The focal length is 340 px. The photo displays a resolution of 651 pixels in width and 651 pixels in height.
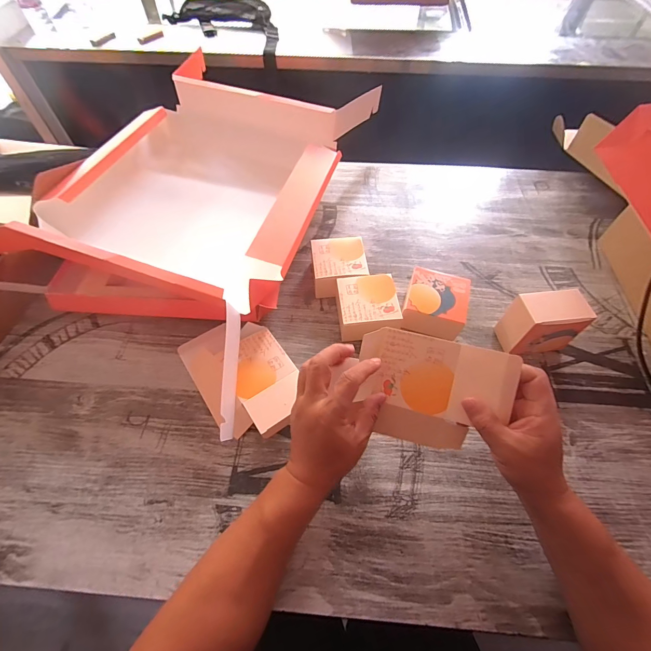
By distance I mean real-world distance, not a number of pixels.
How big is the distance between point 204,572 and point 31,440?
317 millimetres

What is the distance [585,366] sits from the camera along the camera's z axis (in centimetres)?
50.3

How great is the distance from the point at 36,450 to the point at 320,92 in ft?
3.464

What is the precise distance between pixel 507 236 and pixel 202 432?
0.625m

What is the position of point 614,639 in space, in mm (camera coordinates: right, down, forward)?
(248, 269, 293)

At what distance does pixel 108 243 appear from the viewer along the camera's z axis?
569 millimetres

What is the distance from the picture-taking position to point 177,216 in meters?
0.649

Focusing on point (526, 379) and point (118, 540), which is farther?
point (118, 540)

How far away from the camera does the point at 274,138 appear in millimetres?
698

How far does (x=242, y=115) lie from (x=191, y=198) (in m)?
0.205

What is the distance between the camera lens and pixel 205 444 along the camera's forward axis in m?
0.445

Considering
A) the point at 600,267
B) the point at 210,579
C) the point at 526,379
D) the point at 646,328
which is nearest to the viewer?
the point at 210,579

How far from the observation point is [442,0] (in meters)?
1.040

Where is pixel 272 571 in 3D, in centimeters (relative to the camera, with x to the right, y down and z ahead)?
(-5.1, 23.7, 33.0)

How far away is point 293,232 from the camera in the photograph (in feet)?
1.705

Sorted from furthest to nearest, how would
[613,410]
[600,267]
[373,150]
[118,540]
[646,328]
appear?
[373,150]
[600,267]
[646,328]
[613,410]
[118,540]

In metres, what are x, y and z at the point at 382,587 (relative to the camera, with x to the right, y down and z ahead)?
(0.061, 0.279, 0.364)

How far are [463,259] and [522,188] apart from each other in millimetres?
265

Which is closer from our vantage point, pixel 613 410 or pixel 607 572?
pixel 607 572

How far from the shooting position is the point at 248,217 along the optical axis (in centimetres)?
59.0

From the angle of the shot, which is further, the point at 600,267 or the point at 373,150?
the point at 373,150

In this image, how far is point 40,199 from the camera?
545 millimetres

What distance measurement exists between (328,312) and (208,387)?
21.5 centimetres
